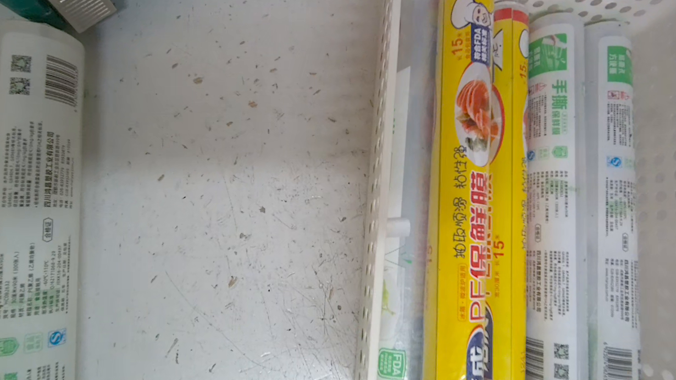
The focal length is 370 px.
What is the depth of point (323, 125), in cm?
31.0
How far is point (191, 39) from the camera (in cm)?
29.4
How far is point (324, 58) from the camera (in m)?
0.32
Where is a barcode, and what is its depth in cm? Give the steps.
Position in the image: (60, 80)
Edge pixels: (60, 102), (63, 60)
Span in pixels = sqrt((63 - 60)^2 + (102 - 60)^2) = 42 px
Actual span: about 2.6 cm
Distance = focal length * actual span / span in pixels = 370 * 2.6 / 42 = 22.9 cm
